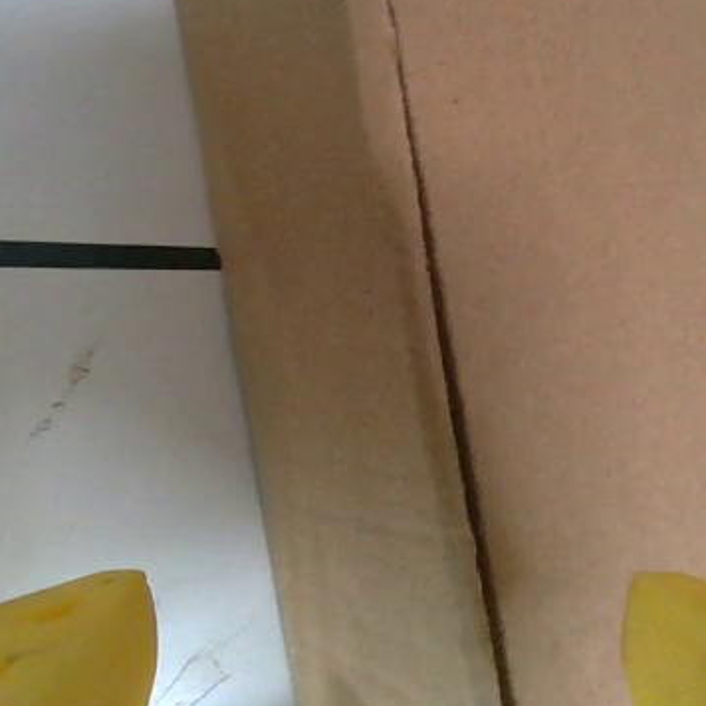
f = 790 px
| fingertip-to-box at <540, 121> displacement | 0.022 m right, 0.049 m up, 0.043 m forward |
